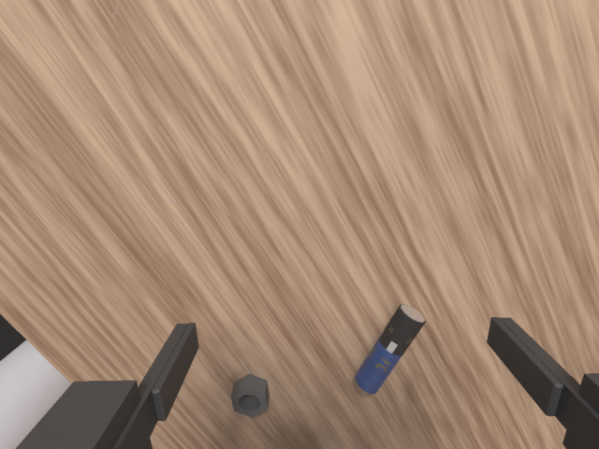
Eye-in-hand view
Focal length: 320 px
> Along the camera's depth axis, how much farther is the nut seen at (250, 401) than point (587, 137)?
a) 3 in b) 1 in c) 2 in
c
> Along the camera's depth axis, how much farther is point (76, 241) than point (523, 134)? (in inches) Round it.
1 in.
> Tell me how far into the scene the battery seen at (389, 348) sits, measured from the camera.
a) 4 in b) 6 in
b
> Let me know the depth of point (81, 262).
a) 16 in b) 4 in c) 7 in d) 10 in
c
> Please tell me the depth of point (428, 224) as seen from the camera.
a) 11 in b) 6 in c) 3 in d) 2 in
b
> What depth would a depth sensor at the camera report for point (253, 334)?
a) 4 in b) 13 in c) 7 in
c
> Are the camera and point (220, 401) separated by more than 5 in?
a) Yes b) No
a
